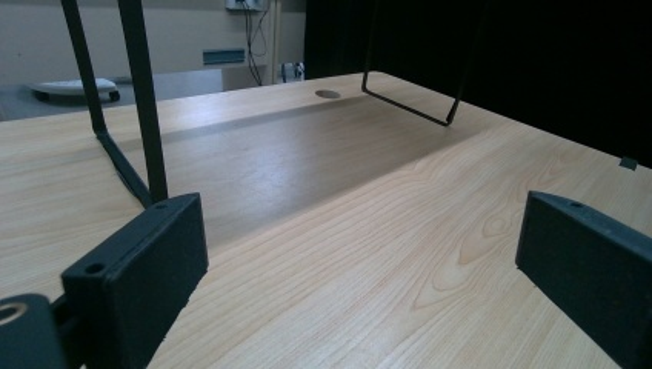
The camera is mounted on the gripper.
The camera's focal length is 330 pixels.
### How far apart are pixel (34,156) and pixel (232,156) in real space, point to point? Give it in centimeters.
24.0 cm

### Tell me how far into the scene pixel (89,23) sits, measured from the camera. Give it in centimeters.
131.8 cm

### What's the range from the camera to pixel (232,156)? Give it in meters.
0.479 m

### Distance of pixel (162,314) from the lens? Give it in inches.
2.8 in

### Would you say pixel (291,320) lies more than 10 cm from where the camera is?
Yes

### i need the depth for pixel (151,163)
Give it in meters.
0.276 m

